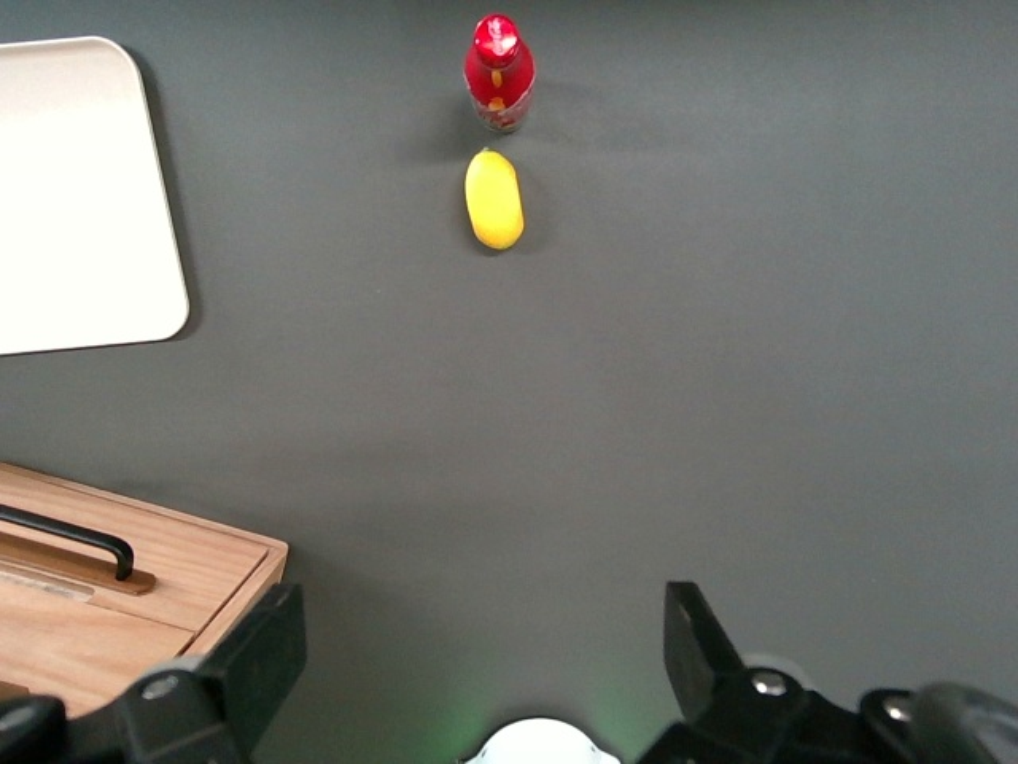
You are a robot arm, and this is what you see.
| the yellow lemon span across (cm) | 4.9 |
| real length of the yellow lemon (cm) | 8.9 |
| Euclidean distance the yellow lemon located at (495, 198) to the wooden two-drawer cabinet located at (112, 591) (cm) | 46.1 |
